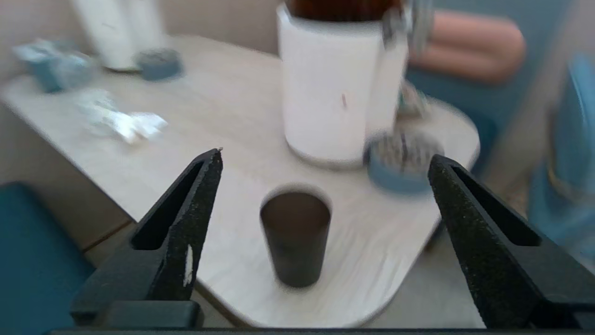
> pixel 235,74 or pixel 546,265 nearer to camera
pixel 546,265
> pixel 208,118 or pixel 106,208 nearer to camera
pixel 208,118
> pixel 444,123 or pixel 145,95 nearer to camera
pixel 444,123
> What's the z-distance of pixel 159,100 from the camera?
approx. 866 mm
